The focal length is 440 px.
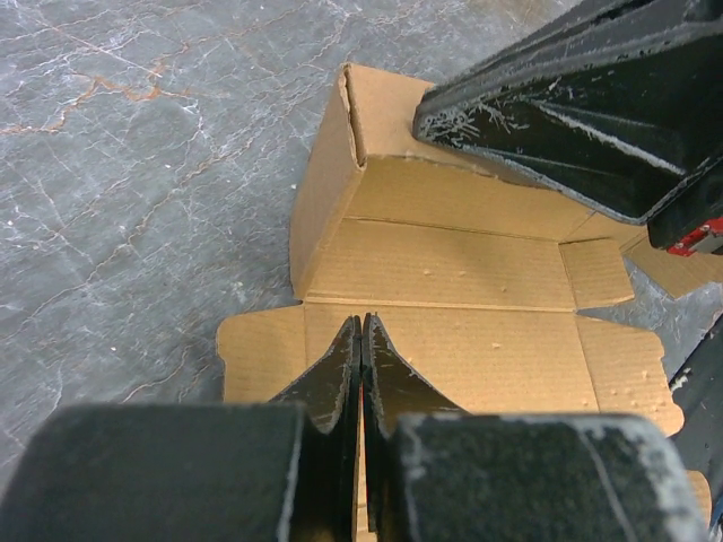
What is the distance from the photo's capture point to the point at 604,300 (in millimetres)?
272

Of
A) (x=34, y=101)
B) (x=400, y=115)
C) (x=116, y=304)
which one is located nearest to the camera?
(x=400, y=115)

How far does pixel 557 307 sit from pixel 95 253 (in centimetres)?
24.8

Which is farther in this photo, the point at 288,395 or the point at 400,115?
the point at 400,115

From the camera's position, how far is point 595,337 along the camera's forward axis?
0.878 ft

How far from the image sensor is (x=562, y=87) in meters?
0.120

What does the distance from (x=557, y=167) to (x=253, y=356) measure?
0.436 ft

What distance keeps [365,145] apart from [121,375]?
132 mm

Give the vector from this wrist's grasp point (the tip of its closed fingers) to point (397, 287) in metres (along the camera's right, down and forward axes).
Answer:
(0.017, -0.011, 0.083)

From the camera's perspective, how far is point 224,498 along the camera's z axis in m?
0.030

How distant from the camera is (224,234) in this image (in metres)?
0.214

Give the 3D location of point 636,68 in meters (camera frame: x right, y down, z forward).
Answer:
(0.067, -0.051, 0.109)

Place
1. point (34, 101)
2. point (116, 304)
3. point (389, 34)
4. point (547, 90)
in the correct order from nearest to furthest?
point (547, 90) < point (116, 304) < point (34, 101) < point (389, 34)

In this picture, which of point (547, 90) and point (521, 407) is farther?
point (521, 407)

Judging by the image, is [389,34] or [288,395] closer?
[288,395]

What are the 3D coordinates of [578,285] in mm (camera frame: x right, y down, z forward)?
(131, 8, 274)

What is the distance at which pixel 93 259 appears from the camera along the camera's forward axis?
0.189 meters

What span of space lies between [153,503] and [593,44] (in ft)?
0.424

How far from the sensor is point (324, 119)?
0.172m

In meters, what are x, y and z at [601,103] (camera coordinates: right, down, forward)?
(0.065, -0.047, 0.123)

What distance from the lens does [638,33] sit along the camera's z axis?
0.103 meters

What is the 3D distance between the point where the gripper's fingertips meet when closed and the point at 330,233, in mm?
41

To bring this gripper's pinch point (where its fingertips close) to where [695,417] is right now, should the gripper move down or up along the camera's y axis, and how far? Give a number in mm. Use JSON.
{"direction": "down", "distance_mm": 72}

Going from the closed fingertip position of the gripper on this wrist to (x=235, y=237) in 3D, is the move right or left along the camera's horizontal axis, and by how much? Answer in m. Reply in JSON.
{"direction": "left", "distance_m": 0.062}

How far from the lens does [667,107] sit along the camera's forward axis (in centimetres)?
11.9

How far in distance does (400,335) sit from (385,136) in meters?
0.109

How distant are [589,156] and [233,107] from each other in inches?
7.39
